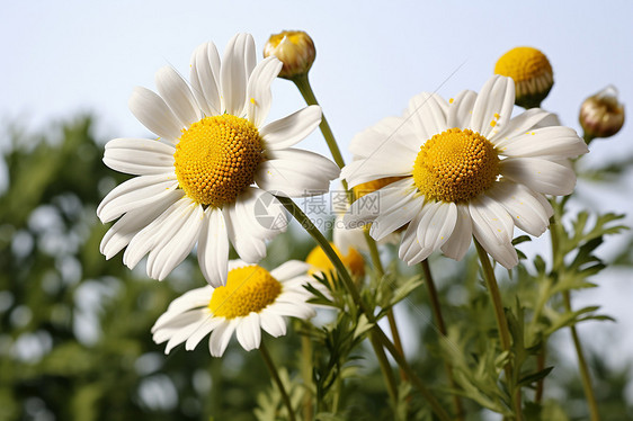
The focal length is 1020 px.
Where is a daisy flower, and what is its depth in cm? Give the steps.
Location: (210, 164)
Opposite edges: (133, 266), (279, 63)
Apparent size = sqrt((279 - 133)^2 + (266 - 63)^2) = 250 px
True size: about 4.3 cm
Distance = focal length * true size / apparent size = 1020 * 4.3 / 250 = 17.5 cm
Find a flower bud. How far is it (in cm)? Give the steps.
Location: (527, 74)
Opposite edges: (513, 48), (542, 100)
Apparent size = sqrt((542 - 513)^2 + (100 - 48)^2) = 60 px
True size: about 1.2 cm
Distance = focal length * true size / apparent size = 1020 * 1.2 / 60 = 20.4 cm
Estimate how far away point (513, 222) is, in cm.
16.9
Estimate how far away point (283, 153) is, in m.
0.170
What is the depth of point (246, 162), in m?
0.170
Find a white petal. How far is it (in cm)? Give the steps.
Location: (545, 143)
Opposite edges: (497, 145), (584, 142)
Apparent size = sqrt((584 - 497)^2 + (145 - 142)^2) = 87 px
True size: about 1.5 cm
Distance = focal length * true size / apparent size = 1020 * 1.5 / 87 = 17.6 cm
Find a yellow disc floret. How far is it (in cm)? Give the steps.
Location: (217, 159)
Opposite edges: (192, 198), (244, 118)
Apparent size = sqrt((244 - 192)^2 + (198 - 118)^2) = 95 px
True size: about 1.6 cm
Distance = focal length * true size / apparent size = 1020 * 1.6 / 95 = 17.2 cm
